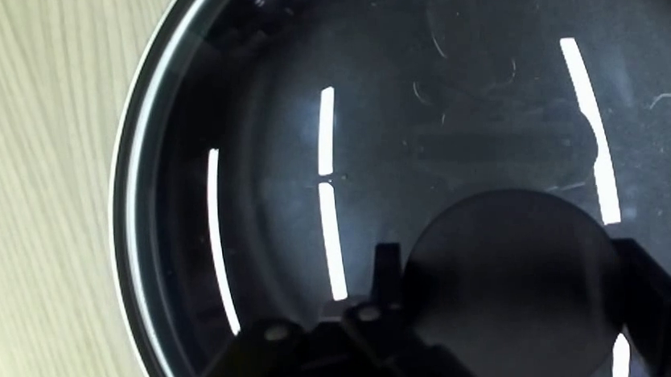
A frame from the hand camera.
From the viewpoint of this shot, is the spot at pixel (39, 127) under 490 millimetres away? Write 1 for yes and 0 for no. 1
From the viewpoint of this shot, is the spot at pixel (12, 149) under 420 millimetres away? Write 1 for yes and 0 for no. 1
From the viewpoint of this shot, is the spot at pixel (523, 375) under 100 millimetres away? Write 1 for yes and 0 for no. 0
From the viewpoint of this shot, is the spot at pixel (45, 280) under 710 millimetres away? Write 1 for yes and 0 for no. 1
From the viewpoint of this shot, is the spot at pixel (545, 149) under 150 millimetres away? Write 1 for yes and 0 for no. 0
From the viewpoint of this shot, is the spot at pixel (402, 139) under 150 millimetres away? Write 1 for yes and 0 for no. 0
